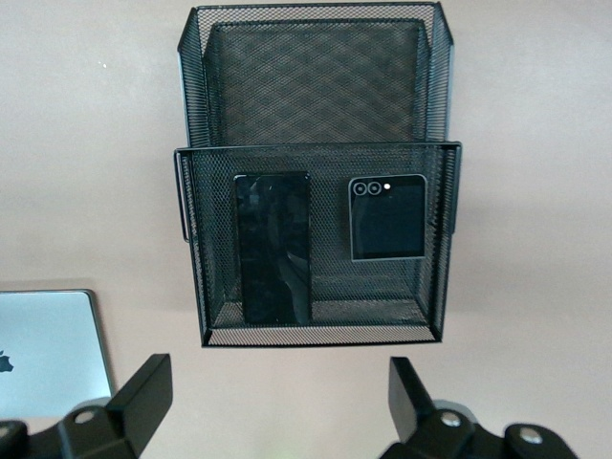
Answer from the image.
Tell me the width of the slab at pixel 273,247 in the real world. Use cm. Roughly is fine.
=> I'd say 7cm.
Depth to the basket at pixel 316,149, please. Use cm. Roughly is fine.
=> It's 34cm away.
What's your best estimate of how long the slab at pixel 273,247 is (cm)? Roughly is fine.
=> I make the slab at pixel 273,247 about 15cm.
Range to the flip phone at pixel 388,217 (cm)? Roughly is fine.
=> It's roughly 35cm from the lens.
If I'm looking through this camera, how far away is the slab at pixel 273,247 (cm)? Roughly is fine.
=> Maybe 36cm.
